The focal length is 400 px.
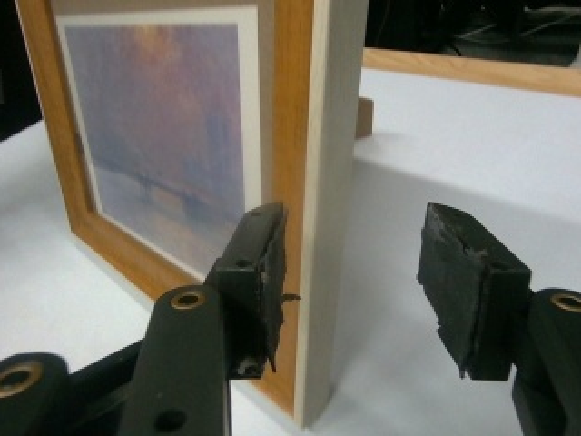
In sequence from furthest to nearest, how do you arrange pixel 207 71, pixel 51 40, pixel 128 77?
1. pixel 51 40
2. pixel 128 77
3. pixel 207 71

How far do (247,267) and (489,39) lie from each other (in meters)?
1.973

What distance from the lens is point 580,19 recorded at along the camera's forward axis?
156.5cm

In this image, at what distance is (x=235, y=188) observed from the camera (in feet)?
0.566

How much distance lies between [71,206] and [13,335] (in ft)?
0.313

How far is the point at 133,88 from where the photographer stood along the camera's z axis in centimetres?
21.2

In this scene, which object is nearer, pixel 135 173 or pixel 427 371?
pixel 427 371

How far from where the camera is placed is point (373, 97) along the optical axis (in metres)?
0.375

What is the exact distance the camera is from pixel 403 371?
0.614 feet

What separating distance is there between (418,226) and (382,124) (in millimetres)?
126

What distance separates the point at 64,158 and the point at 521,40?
1847 mm

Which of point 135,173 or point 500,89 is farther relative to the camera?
point 500,89

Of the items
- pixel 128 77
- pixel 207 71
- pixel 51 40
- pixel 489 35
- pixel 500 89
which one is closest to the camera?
pixel 207 71

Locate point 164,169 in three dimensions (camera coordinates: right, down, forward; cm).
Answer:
(-6.7, -2.6, 21.4)

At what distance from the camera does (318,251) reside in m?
0.129

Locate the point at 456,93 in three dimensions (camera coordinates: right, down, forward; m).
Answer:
(0.149, -0.112, 0.344)

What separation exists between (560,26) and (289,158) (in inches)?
78.56

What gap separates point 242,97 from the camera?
154 mm

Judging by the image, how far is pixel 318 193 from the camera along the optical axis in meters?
0.127

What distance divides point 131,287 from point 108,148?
0.095 meters

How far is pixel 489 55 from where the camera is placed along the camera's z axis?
1.571 meters

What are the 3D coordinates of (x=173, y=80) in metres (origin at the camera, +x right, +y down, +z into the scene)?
(-0.054, -0.063, 0.185)

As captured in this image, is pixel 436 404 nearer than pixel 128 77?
Yes
